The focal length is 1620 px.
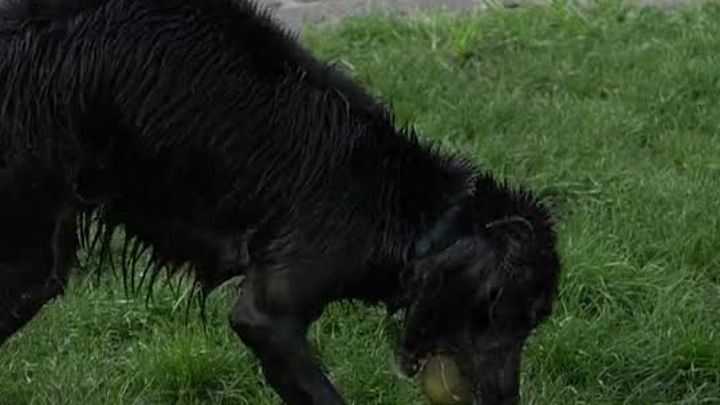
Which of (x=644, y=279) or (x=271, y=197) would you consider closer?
(x=271, y=197)

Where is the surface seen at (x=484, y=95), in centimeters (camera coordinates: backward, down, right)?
(-639, -42, 49)

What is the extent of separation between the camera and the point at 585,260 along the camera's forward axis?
17.0 ft

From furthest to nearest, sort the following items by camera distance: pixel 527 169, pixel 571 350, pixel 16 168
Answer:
pixel 527 169
pixel 571 350
pixel 16 168

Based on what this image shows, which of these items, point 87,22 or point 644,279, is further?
point 644,279

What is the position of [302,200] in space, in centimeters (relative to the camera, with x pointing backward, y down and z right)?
(-402, -1, -14)

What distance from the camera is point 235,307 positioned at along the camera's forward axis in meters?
4.04

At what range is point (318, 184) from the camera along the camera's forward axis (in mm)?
4023

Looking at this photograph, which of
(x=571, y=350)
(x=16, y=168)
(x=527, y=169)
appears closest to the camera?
(x=16, y=168)

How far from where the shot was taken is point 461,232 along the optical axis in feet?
13.3

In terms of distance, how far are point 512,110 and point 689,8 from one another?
1.46 meters

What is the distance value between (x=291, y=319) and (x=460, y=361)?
44 cm

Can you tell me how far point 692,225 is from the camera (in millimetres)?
5403

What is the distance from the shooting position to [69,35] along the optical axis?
3919mm

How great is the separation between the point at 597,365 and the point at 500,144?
1.43 metres

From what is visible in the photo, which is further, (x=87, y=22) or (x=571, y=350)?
(x=571, y=350)

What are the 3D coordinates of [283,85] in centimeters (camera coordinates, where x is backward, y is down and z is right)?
(-405, -29, -19)

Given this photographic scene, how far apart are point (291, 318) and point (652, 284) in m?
1.50

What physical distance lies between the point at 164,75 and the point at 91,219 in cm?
49

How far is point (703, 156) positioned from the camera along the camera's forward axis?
5.86 metres

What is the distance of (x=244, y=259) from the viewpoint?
4112mm

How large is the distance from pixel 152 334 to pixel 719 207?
1948 millimetres

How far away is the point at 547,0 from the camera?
24.7 feet
